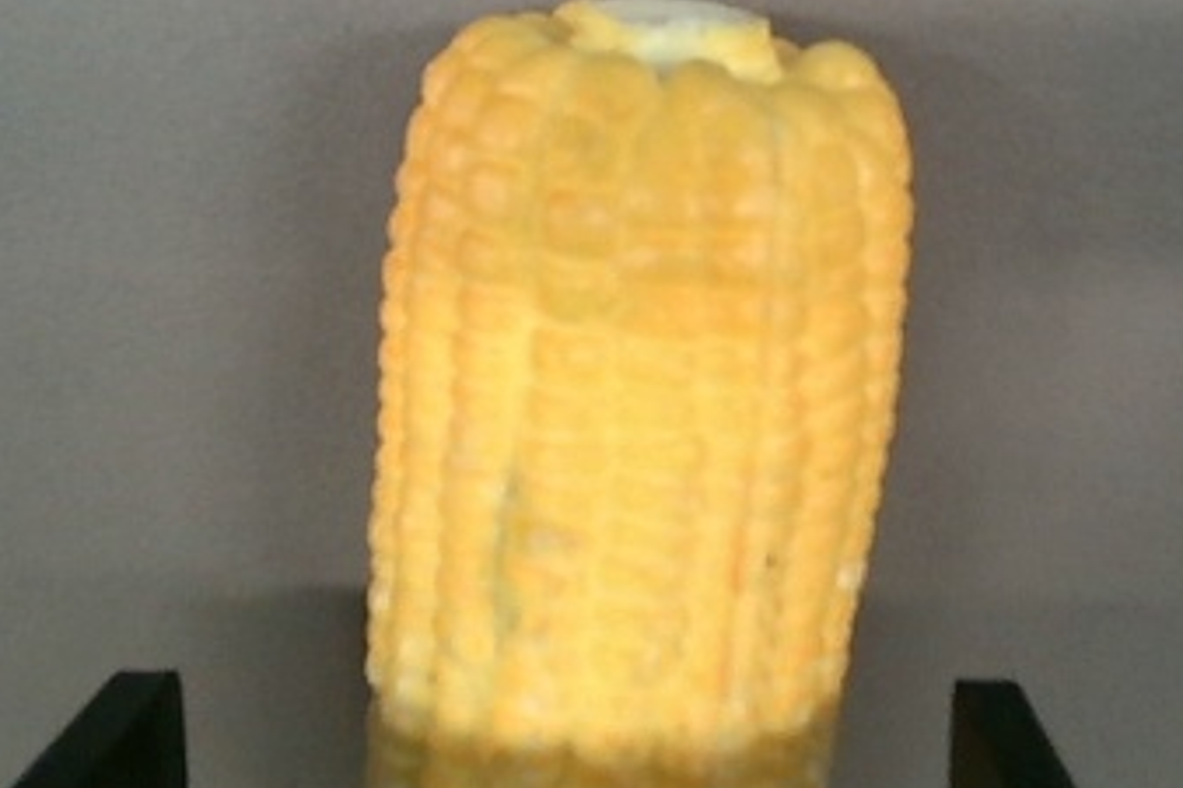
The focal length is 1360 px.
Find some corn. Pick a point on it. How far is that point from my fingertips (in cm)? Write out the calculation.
Where the fingertips would meet: pixel (581, 716), depth ≈ 16.4 cm
Corn: pixel (649, 232), depth ≈ 11.4 cm
Ahead = object depth - fingertip depth = 11.4 - 16.4 = -5.0 cm
Right of the fingertips ≈ 0.9 cm
Down from the fingertips ≈ -5.9 cm
Straight-line distance = √(ahead² + right² + down²) = √((-5.0)² + 0.9² + (-5.9)²) = 7.8 cm
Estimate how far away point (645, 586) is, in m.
0.119
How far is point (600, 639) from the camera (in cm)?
12.0
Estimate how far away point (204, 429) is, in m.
0.165
